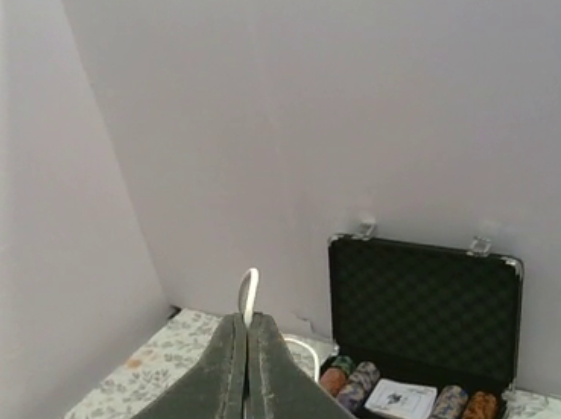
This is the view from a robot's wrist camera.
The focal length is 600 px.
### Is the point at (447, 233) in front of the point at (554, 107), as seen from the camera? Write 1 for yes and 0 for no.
0

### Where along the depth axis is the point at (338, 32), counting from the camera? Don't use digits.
Eight hundred forty millimetres.

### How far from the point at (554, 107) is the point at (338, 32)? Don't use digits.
Two hundred ninety-five millimetres.

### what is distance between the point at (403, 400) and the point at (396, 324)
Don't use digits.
One hundred twenty-one millimetres.

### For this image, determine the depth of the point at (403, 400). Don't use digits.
Nine hundred four millimetres.

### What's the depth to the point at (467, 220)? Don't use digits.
Eight hundred sixty-four millimetres.

